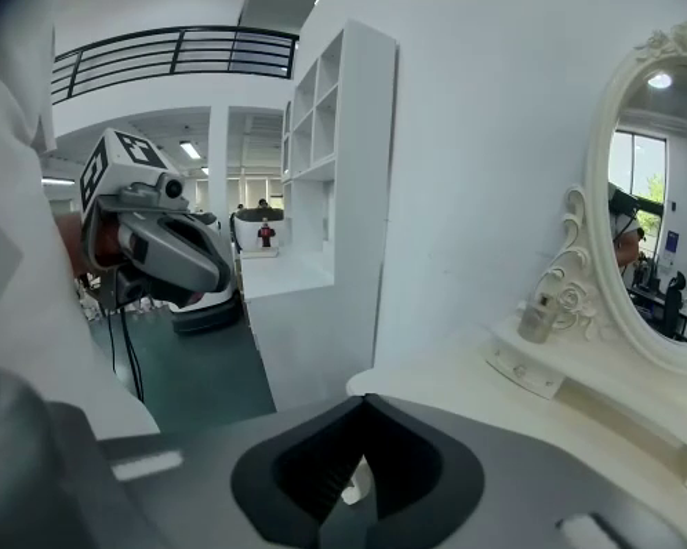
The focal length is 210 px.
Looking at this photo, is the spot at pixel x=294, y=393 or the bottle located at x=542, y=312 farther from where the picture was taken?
the spot at pixel x=294, y=393
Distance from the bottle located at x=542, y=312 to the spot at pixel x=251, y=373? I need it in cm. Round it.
175 cm
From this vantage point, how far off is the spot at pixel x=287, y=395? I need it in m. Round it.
1.02 m
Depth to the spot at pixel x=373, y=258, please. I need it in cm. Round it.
104 cm
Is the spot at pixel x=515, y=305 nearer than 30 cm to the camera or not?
no
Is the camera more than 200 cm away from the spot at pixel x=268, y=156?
yes
